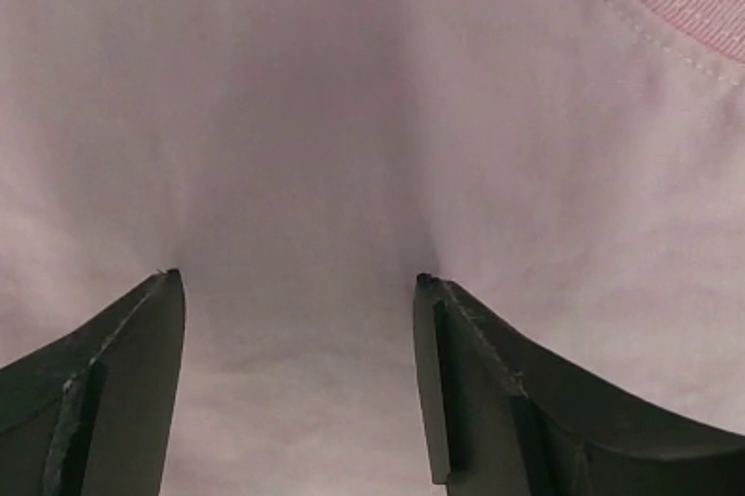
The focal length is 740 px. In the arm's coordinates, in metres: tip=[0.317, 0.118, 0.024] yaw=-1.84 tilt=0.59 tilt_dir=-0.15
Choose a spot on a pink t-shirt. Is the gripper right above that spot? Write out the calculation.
Pink t-shirt: at (547, 34)
Going straight down, the gripper lands at: (305, 278)
Offset right in the image ≈ 0.047 m
Offset up in the image ≈ 0.052 m
Image right, in the arm's axes = (cos(yaw), sin(yaw)) = (cos(-1.84), sin(-1.84)) = (-0.266, -0.964)
Image up, in the arm's axes = (-sin(yaw), cos(yaw)) = (0.964, -0.266)
Move = offset right · image right + offset up · image up = 0.047 · (-0.266, -0.964) + 0.052 · (0.964, -0.266) = (0.038, -0.059) m
New position = tip + move = (0.317, 0.118) + (0.038, -0.059) = (0.355, 0.059) m
Distance to move = √(0.038² + (-0.059)²) = 0.070 m
Lined up (within 0.02 m)? 0.070 ≥ 0.02, so no
